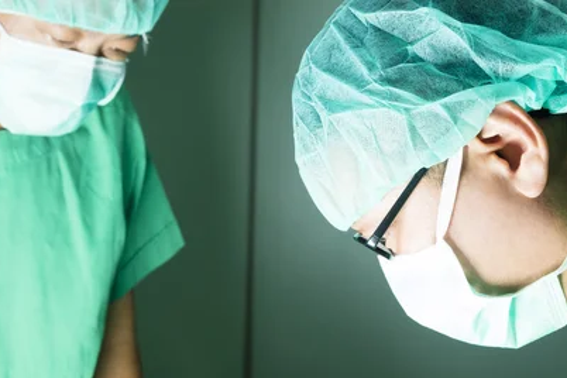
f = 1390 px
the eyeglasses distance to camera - 878 mm
